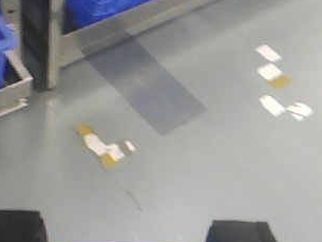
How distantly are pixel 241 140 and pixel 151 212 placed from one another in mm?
307

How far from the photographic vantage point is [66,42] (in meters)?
1.121

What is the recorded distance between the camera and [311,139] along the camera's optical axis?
1.415 metres

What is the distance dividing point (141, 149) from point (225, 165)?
23.6 cm

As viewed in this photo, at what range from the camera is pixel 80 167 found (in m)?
1.345

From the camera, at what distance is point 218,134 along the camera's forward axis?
4.572 feet

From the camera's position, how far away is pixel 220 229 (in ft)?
0.379

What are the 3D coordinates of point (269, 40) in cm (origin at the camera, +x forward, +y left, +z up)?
(178.4, -35.6, 26.4)

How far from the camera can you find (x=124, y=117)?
1473mm

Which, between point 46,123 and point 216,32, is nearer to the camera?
point 46,123

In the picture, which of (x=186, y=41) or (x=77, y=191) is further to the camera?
(x=186, y=41)

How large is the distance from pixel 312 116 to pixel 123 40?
601mm

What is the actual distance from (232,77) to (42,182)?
0.715m

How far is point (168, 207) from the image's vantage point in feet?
4.144

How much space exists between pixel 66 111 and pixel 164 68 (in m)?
0.419

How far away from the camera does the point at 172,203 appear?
1.263 meters

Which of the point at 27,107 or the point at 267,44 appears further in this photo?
the point at 267,44

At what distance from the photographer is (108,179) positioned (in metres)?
1.353

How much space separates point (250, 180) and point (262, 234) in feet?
3.748

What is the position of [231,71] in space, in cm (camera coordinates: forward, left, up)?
(170.0, -22.3, 15.8)

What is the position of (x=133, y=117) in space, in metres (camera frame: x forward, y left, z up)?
(1.496, 0.079, 0.009)
